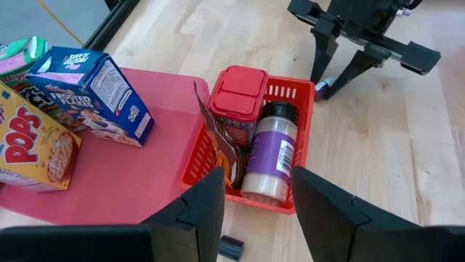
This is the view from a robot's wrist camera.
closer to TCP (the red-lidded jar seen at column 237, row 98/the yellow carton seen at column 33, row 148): The red-lidded jar.
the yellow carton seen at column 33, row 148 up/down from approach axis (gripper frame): Down: 46 mm.
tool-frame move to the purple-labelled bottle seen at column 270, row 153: Right: 26 mm, then down: 46 mm, then forward: 121 mm.
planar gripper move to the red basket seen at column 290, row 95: Right: 57 mm, then up: 1 mm.
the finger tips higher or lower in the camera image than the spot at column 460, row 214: Higher.
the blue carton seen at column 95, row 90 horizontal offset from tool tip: Left: 142 mm.
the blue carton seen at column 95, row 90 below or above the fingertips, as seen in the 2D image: Above.
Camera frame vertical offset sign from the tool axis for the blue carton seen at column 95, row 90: Up.
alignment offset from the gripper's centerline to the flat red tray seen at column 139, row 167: Left: 132 mm, then down: 88 mm.
